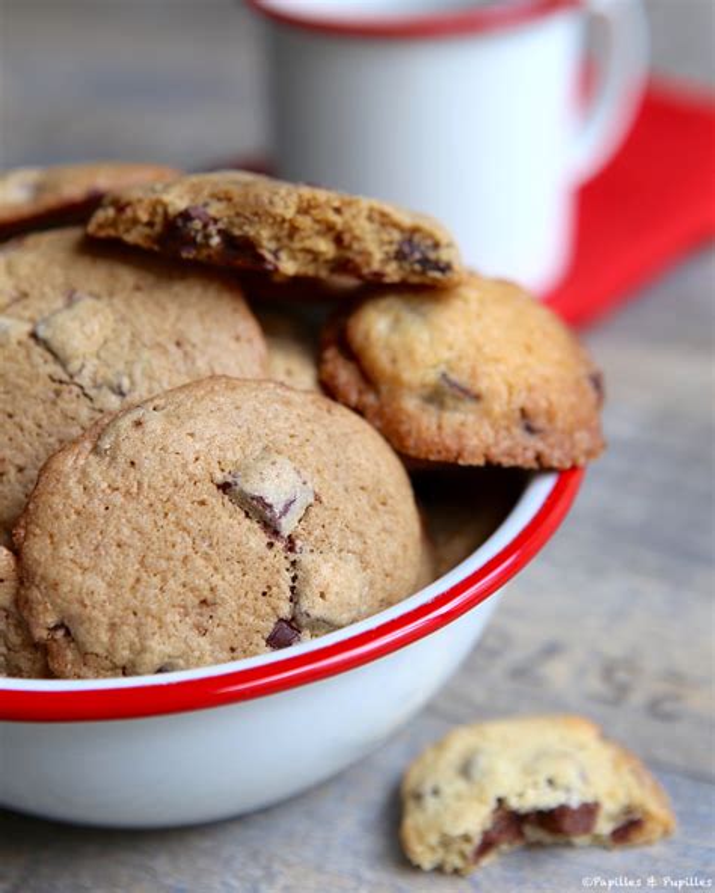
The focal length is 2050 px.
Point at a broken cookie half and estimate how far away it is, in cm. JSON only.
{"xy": [525, 792], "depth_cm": 36.8}
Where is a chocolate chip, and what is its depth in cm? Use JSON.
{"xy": [269, 492], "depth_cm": 34.4}
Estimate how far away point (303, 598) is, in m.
0.34
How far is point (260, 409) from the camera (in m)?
0.36
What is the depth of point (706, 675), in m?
0.42
